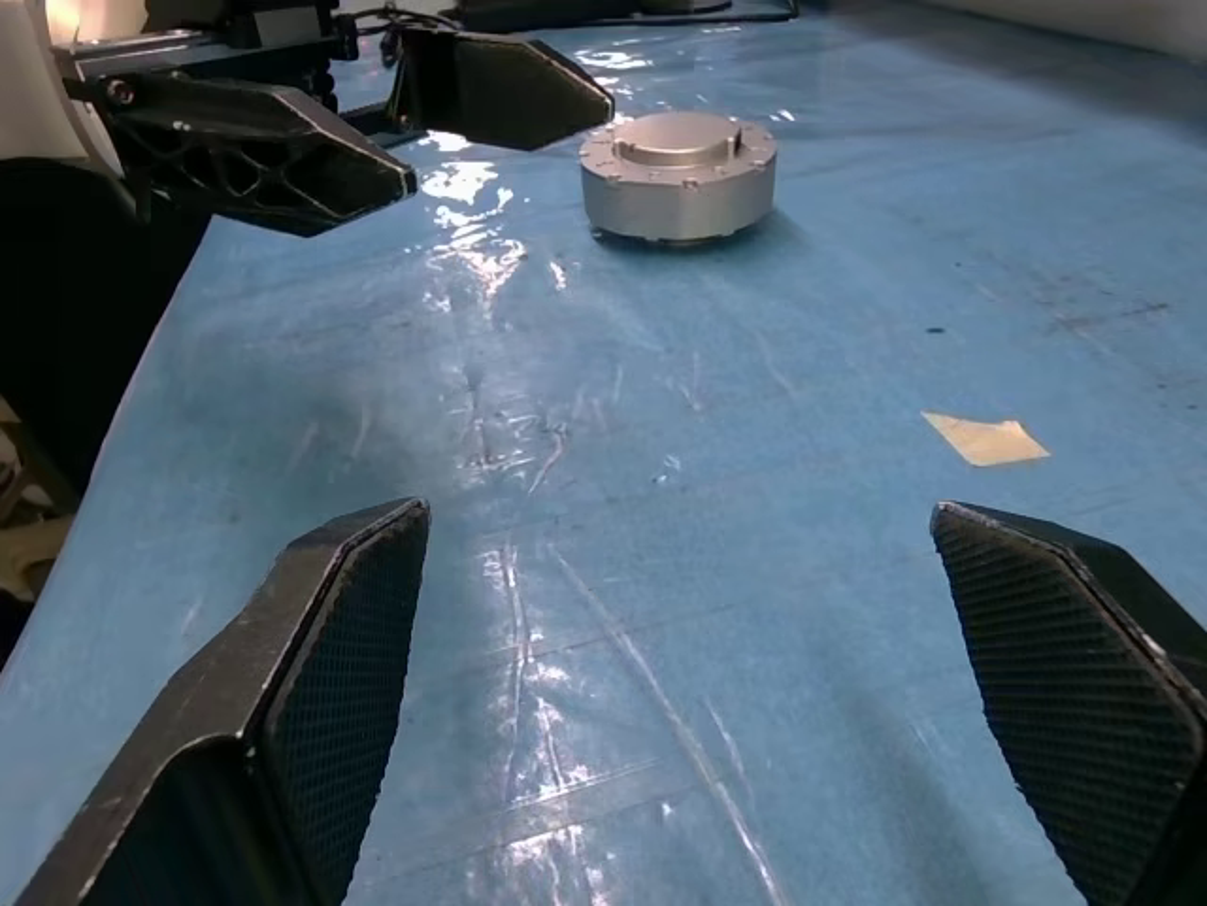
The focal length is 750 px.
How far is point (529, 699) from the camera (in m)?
0.17
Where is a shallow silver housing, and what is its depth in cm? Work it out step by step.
Pixel: (668, 178)
Edge pixels: (583, 176), (774, 176)
Apparent span = 774 − 583 = 191 px
Real span ≈ 8.6 cm
Distance from the camera = focal length × real span ÷ apparent span = 750 × 8.6 ÷ 191 = 33.8 cm
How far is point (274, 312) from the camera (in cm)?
34.3
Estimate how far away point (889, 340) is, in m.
0.28
